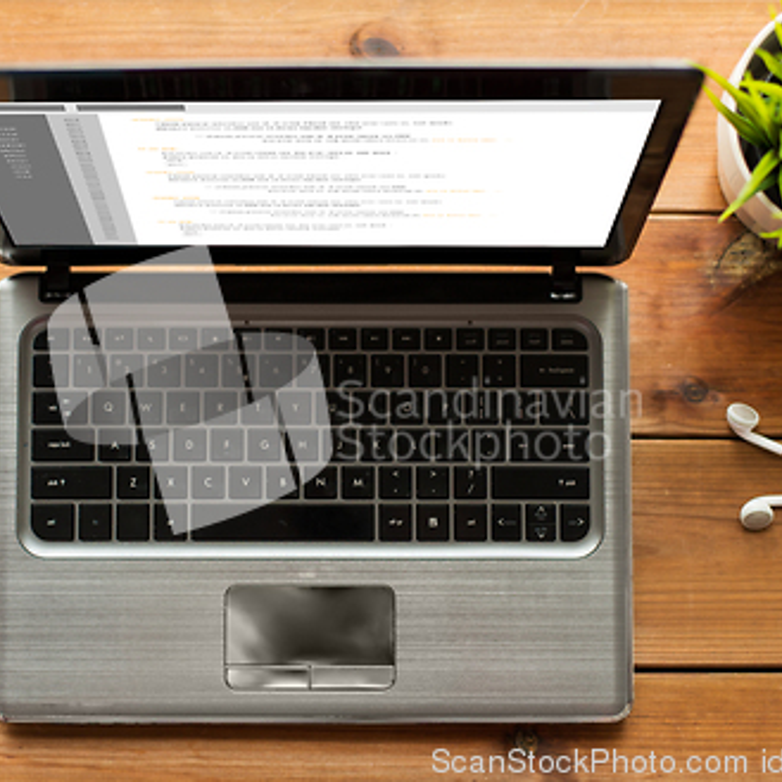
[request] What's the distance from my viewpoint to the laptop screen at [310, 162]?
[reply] About 44.6cm.
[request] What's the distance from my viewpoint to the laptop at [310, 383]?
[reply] About 51.9cm.
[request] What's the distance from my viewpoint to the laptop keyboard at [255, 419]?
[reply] About 51.6cm.
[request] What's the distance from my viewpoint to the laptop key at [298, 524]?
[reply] About 51.4cm.
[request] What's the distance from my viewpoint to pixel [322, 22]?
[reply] About 56.4cm.
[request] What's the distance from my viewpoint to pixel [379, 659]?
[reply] About 51.5cm.
